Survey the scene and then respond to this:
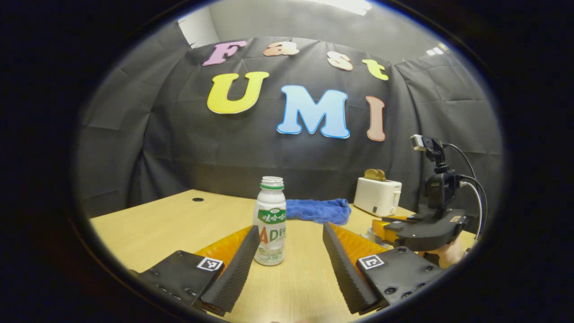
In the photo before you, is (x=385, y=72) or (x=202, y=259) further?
(x=385, y=72)

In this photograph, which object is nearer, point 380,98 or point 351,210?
point 351,210

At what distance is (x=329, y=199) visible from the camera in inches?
28.16

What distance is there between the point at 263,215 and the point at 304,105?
2.135 ft

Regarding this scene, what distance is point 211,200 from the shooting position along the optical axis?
612mm

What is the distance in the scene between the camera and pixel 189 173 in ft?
2.276

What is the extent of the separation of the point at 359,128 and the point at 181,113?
107.3cm

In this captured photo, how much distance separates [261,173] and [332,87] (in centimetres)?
67.2

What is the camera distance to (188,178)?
701 millimetres

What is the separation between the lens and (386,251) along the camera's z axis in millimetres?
63

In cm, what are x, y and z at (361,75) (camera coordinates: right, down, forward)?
(48.6, -68.3, 69.2)

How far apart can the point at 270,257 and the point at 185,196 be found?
63.5 cm

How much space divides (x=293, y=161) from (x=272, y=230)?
502 mm

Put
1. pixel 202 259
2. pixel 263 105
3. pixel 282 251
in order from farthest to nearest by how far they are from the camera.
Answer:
1. pixel 263 105
2. pixel 282 251
3. pixel 202 259

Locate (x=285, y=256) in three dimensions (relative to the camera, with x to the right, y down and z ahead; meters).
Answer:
(-0.008, 0.238, 0.264)

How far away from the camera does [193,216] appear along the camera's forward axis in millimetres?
401

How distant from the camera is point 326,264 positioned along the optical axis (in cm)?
23.3

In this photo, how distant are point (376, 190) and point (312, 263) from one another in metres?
0.437

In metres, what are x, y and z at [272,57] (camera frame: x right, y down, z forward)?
(-0.103, -0.784, 0.670)

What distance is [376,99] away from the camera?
697mm

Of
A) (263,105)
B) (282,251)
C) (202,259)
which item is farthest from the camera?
(263,105)

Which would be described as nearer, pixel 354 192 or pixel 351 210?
pixel 351 210

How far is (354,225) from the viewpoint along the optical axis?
0.426 m
